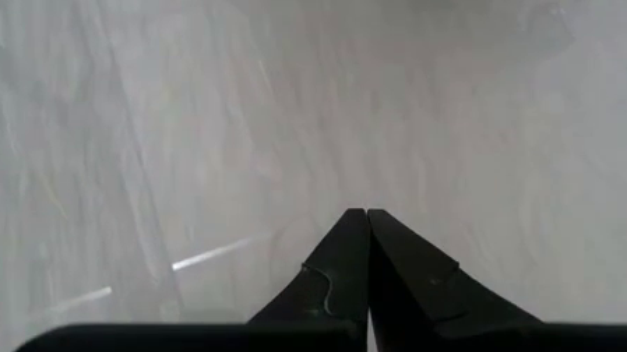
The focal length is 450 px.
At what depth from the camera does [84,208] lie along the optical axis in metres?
0.177

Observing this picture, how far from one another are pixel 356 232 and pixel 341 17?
136 millimetres

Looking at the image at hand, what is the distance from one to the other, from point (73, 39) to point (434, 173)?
16.5 cm

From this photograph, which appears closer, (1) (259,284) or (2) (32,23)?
(1) (259,284)

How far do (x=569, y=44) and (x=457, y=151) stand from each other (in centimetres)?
7.4

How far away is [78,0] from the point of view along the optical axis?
7.93 inches

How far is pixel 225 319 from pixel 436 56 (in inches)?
5.38

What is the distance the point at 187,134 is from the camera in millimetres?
185

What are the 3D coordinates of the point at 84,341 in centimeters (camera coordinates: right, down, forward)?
(-1.8, 1.3, 3.6)

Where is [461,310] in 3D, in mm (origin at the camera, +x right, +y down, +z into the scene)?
(20, 18, 62)

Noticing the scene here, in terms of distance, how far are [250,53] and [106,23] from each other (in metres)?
0.066

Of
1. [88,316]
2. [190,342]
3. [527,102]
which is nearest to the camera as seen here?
[190,342]

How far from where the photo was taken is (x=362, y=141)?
0.184 meters

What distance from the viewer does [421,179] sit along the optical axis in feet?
0.590

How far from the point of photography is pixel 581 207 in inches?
6.96

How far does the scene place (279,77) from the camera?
19.2 cm

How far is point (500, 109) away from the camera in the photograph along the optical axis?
0.615 feet

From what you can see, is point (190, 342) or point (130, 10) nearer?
point (190, 342)

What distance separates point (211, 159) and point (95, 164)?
0.153 feet

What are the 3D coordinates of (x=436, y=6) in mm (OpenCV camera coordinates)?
(56, -77, 201)

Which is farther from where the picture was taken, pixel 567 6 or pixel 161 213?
pixel 567 6

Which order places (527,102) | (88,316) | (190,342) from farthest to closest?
(527,102) → (88,316) → (190,342)

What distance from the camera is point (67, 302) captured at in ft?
0.552
